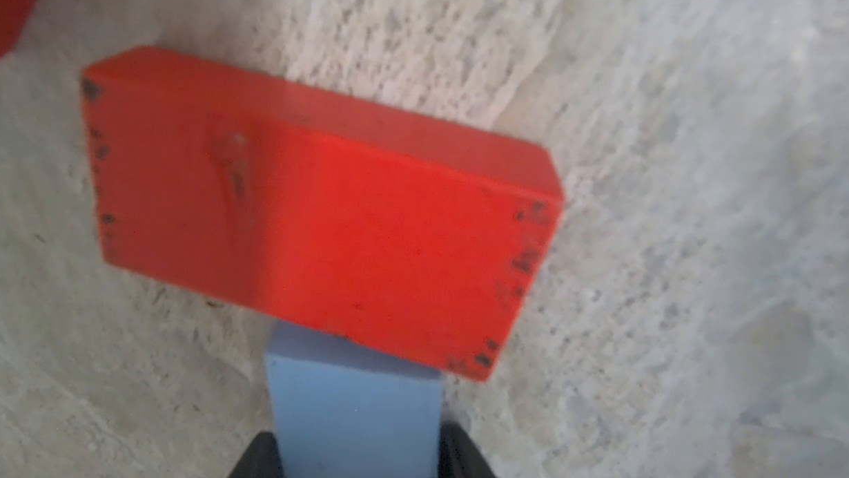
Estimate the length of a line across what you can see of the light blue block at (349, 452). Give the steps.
Actual span ≈ 2.8 cm
Edge pixels: (278, 447), (437, 459)
Span in pixels = √((437 − 278)² + (459 − 447)²) = 159 px
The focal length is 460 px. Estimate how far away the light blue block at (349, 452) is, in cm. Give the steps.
Depth = focal length × actual span ÷ span in pixels = 460 × 2.8 ÷ 159 = 8.1 cm
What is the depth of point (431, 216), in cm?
5.5
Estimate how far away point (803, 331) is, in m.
0.066
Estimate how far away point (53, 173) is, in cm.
7.9
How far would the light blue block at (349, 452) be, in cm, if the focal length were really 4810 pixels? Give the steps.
Depth = focal length × actual span ÷ span in pixels = 4810 × 2.8 ÷ 159 = 84.7 cm
